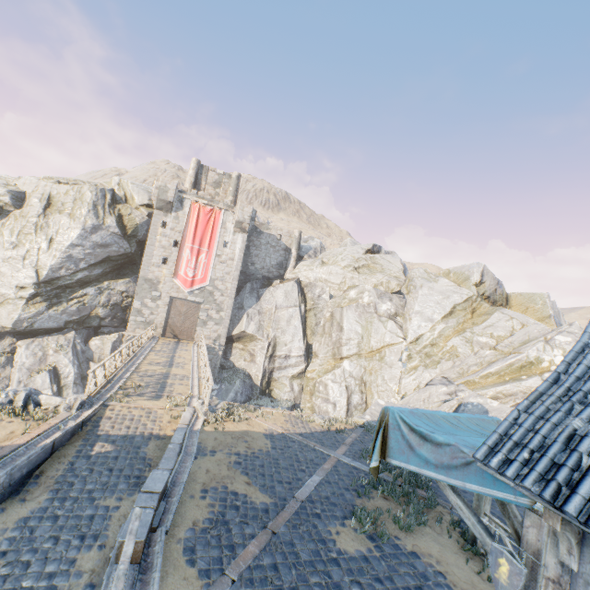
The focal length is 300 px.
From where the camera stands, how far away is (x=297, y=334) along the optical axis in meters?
30.2

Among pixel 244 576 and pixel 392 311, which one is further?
pixel 392 311

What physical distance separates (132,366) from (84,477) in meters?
9.30

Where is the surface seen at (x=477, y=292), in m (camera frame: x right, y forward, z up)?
(15.94, 25.70, 0.20)

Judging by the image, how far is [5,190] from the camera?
88.5ft

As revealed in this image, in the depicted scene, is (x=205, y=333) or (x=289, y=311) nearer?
(x=205, y=333)

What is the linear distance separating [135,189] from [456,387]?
113 ft

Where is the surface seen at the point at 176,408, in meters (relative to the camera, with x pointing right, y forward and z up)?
(-4.76, 11.85, -4.57)

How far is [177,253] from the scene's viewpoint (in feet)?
94.1

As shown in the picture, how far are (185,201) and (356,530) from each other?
1146 inches

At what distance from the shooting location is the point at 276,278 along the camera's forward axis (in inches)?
1368

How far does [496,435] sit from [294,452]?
319 inches

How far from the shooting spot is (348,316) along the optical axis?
2827cm

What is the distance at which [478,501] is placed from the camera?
709cm

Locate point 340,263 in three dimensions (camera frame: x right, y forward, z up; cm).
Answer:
(519, 3356, 362)

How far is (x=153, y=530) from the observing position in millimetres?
5746

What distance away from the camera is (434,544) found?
7.00 metres

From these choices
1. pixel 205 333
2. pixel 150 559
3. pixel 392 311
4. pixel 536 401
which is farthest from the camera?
pixel 205 333

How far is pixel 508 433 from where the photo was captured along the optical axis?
3545mm

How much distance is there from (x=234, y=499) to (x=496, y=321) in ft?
77.9

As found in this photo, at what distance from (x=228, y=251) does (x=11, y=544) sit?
85.7ft

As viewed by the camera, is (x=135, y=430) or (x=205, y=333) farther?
(x=205, y=333)

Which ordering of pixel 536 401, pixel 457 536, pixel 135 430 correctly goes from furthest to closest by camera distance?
pixel 135 430
pixel 457 536
pixel 536 401
